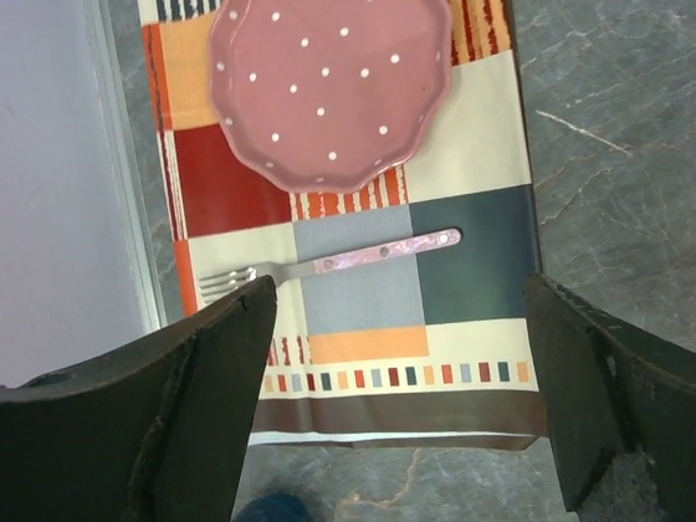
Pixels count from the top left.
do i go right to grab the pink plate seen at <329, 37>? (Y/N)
N
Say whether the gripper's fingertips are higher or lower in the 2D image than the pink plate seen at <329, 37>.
lower
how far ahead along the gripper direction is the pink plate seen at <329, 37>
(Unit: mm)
261
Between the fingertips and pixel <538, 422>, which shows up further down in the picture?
pixel <538, 422>
